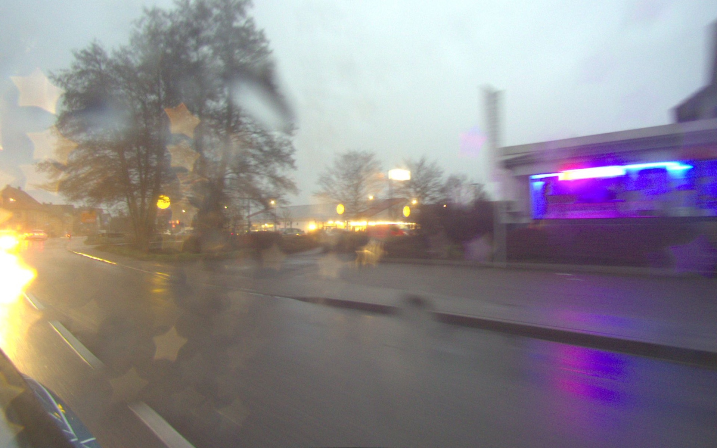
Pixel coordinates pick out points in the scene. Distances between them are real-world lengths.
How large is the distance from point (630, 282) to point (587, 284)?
1865mm

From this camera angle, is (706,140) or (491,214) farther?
(491,214)

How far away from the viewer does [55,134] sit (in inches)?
1045

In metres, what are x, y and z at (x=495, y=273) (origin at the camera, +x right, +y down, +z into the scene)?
(4.78, 1.66, 12.46)

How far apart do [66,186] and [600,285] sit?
104 feet

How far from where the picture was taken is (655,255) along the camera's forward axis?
10.1m

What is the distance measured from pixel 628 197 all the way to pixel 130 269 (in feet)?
63.2

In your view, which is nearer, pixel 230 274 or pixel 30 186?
pixel 230 274

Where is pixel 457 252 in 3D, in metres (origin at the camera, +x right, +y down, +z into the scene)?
(3.98, 1.10, 14.23)

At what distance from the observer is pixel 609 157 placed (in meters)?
11.9

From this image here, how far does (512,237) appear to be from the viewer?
519 inches

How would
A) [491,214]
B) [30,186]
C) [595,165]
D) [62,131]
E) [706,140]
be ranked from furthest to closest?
[62,131], [30,186], [491,214], [595,165], [706,140]

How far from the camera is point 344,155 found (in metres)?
29.8

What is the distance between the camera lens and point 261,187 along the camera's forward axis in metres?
22.8

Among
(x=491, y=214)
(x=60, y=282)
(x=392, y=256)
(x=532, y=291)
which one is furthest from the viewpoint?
(x=392, y=256)

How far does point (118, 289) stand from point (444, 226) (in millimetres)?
11388

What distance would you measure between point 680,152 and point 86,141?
1291 inches

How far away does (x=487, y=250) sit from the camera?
43.8 feet

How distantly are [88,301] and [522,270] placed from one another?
12065mm

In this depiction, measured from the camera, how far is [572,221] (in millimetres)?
13208

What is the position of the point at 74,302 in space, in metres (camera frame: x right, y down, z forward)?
(-5.83, 1.63, 7.81)

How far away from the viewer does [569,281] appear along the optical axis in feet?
32.4
